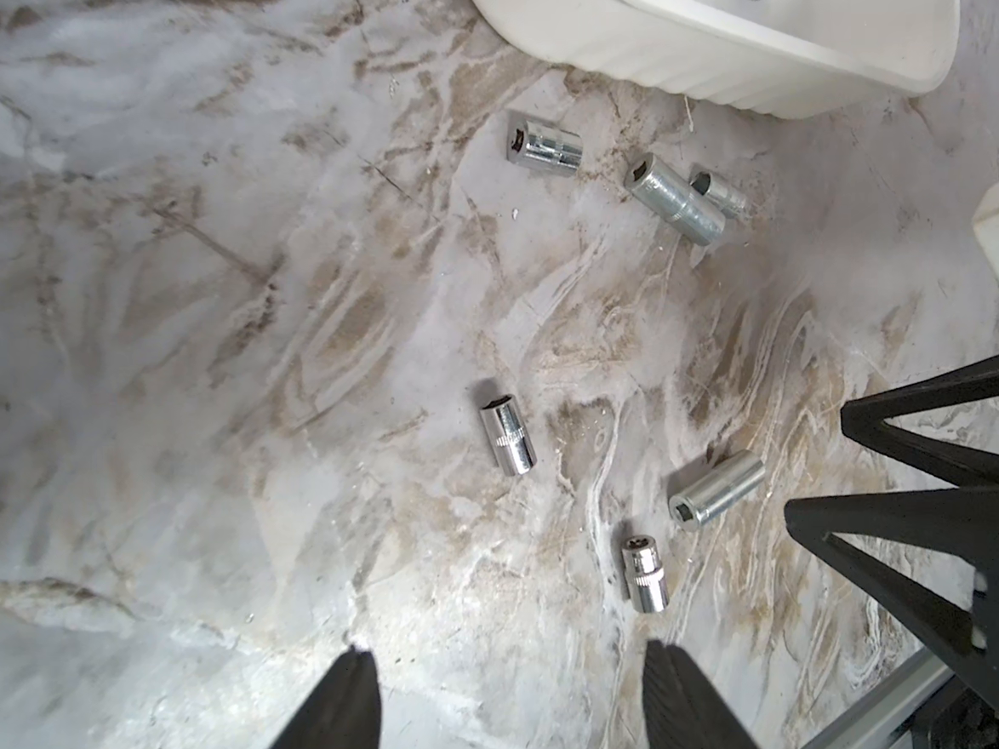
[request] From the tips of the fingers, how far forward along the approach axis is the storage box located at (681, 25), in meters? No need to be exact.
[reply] Approx. 0.14 meters.
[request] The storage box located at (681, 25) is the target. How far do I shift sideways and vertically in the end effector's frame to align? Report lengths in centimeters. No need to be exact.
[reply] You'd move 5 centimeters to the right and 9 centimeters up.
